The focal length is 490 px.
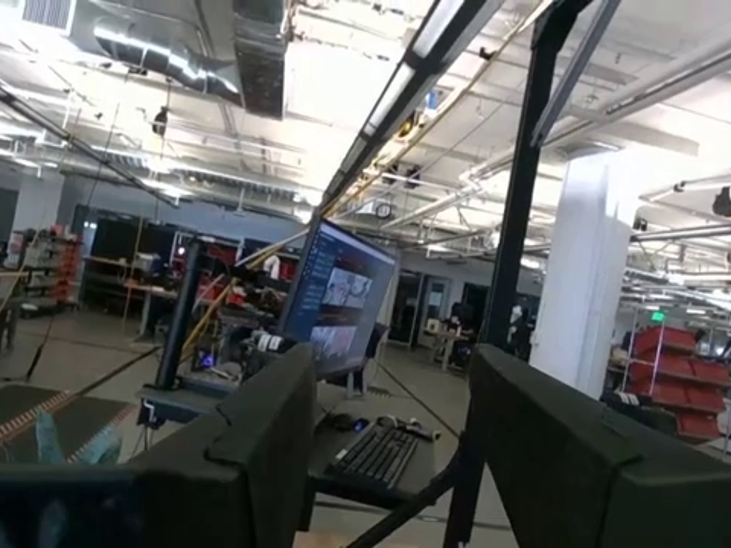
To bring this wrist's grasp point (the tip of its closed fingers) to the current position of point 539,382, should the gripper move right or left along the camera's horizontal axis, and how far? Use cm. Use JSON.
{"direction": "right", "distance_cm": 2.3}

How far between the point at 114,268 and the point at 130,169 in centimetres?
123.4

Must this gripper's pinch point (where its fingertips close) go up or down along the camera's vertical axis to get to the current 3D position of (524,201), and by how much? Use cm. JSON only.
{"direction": "up", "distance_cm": 15.0}

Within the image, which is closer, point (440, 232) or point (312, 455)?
point (312, 455)

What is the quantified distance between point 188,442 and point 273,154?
247.75 inches

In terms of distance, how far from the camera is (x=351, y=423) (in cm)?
162.6

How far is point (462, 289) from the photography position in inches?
237.95

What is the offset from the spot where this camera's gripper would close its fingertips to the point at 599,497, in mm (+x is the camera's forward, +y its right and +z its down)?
(-49, 22, 7)

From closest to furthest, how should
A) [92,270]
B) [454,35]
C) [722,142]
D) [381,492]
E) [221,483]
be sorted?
[221,483] < [381,492] < [454,35] < [722,142] < [92,270]

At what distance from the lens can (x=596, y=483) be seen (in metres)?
0.061

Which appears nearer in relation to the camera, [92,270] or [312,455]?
[312,455]

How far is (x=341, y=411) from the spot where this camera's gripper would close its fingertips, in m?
1.689

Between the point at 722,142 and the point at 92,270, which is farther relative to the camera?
the point at 92,270

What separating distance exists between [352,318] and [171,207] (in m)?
5.132

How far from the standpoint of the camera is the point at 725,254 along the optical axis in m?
5.925

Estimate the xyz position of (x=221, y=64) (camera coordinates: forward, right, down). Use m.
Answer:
(3.976, -1.171, -1.697)

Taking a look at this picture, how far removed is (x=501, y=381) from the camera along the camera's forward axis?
0.289 ft

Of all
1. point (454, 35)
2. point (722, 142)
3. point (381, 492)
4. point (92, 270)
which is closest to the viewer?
point (381, 492)

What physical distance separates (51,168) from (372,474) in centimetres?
618.8

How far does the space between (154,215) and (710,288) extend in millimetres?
6780

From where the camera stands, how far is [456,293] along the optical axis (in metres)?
6.044

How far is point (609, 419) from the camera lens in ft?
0.234

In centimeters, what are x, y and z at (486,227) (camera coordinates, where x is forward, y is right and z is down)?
(616.6, 149.0, -57.0)

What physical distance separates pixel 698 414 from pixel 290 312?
5.873 m

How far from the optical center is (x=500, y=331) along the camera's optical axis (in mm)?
841

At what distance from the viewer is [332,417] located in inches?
64.39

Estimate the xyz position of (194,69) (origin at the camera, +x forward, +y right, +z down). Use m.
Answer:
(3.887, -1.365, -1.627)
